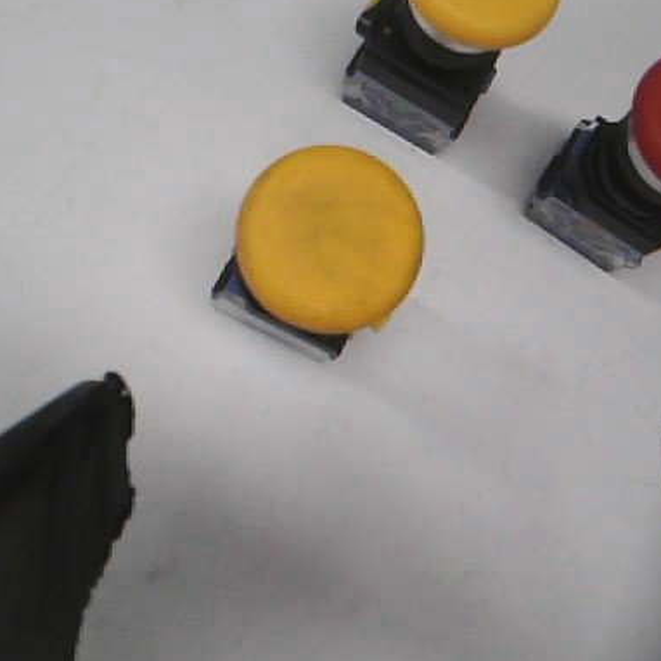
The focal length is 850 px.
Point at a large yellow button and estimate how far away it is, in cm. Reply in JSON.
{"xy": [329, 241], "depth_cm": 16.8}
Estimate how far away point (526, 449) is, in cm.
24.4
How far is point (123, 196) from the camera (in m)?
0.233
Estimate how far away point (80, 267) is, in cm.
22.6
